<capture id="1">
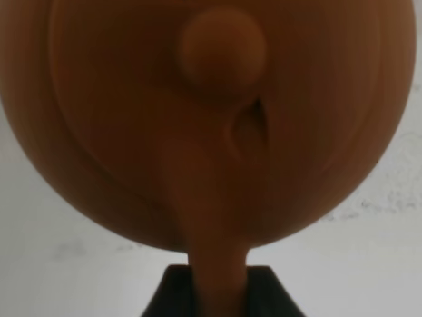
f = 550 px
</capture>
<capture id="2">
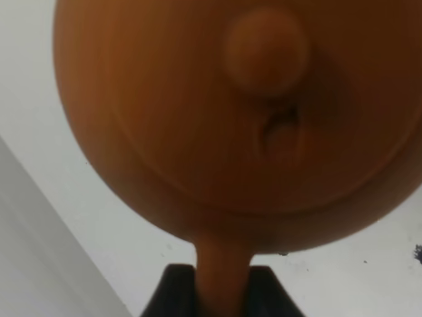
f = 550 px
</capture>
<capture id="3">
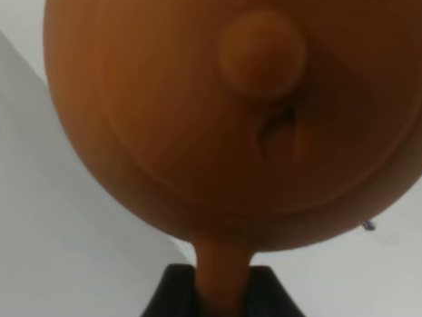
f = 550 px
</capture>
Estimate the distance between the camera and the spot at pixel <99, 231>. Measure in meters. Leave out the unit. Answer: 0.480
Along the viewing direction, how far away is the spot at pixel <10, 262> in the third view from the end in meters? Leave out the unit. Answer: 0.207
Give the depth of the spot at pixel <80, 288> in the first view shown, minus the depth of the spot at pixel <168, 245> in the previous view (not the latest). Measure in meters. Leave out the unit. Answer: -0.144
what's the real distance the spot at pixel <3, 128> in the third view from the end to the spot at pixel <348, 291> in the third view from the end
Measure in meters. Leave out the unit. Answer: 0.144
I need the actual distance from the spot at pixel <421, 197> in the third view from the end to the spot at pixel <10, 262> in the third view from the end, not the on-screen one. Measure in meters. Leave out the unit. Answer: 0.157
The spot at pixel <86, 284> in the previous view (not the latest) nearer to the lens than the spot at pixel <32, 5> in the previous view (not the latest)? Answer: No.
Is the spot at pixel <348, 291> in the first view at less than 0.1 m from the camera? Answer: No.
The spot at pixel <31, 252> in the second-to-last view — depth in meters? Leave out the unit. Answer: 0.460
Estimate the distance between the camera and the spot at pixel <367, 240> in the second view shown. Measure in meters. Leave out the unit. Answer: 0.230
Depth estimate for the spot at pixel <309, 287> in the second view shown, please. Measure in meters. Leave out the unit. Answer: 0.276
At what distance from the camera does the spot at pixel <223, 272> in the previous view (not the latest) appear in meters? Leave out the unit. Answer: 0.099
